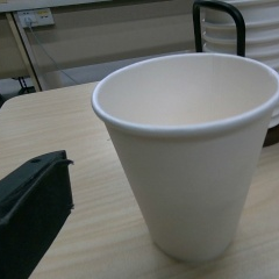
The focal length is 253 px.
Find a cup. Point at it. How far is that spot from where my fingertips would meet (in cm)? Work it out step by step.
Where the fingertips would meet: at (194, 156), depth ≈ 11.4 cm
Cup: at (191, 151), depth ≈ 9.5 cm
Ahead = object depth - fingertip depth = 9.5 - 11.4 = -1.9 cm
Right of the fingertips ≈ -0.3 cm
Down from the fingertips ≈ -0.3 cm
Total distance = √(ahead² + right² + down²) = √((-1.9)² + (-0.3)² + (-0.3)²) = 1.9 cm
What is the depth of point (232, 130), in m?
0.092
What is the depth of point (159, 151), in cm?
9.6
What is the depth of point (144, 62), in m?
0.150
